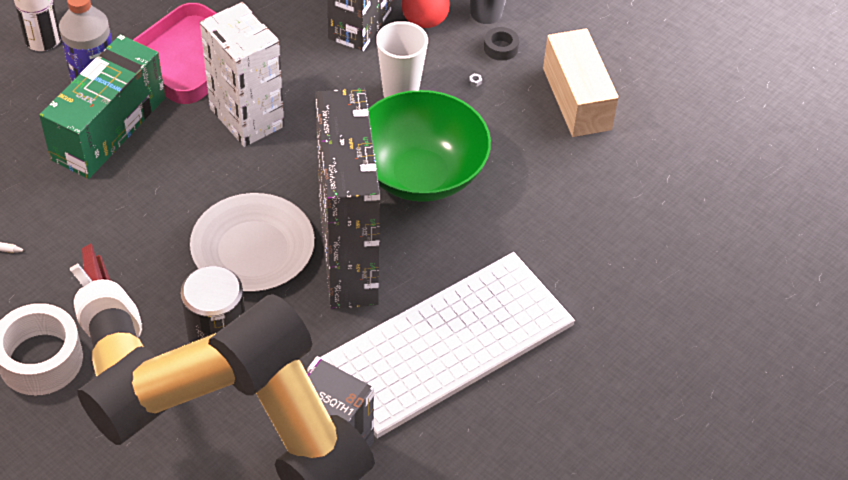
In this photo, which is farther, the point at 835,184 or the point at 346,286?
the point at 835,184

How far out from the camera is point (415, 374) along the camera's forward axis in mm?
1849

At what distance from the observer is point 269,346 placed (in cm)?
147.3

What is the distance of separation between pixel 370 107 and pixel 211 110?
9.46 inches

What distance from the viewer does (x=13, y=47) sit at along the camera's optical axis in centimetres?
218.8

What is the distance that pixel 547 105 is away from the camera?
2152 millimetres

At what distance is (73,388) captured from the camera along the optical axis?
1837mm

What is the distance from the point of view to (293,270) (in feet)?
6.352

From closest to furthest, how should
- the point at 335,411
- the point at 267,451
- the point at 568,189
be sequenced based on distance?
the point at 335,411, the point at 267,451, the point at 568,189

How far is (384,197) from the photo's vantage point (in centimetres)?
203.8

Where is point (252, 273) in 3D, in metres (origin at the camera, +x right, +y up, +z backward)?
(-0.222, -0.043, -1.948)

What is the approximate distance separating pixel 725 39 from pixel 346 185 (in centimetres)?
76.7

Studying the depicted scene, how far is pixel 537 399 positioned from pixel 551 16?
0.678m

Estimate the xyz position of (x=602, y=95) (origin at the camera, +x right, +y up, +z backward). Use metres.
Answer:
(0.247, 0.200, -2.074)

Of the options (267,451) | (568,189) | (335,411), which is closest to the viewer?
(335,411)

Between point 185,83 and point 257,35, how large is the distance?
0.707 ft

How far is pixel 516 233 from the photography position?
2007 mm

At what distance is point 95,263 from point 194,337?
0.189 m

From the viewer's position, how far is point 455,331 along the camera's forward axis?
6.190 feet

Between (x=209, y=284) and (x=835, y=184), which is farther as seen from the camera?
(x=835, y=184)

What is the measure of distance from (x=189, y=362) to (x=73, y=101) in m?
0.631

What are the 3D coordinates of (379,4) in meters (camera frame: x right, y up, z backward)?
(-0.065, 0.345, -2.200)

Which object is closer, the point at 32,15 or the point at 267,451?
the point at 267,451
